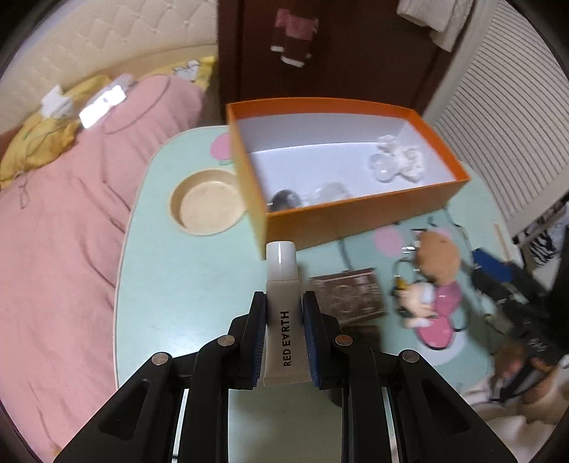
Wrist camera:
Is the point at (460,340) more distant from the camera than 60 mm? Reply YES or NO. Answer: YES
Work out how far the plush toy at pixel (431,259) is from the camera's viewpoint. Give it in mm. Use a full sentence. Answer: The z-distance from the camera to the plush toy at pixel (431,259) is 165 mm.
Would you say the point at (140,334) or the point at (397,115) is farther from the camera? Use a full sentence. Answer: In this photo, of the point at (140,334) and the point at (397,115), the more distant one is the point at (397,115).
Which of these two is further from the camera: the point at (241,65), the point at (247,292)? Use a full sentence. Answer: Depth comparison of the point at (241,65) and the point at (247,292): the farther is the point at (241,65).
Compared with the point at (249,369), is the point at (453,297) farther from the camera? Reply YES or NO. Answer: YES
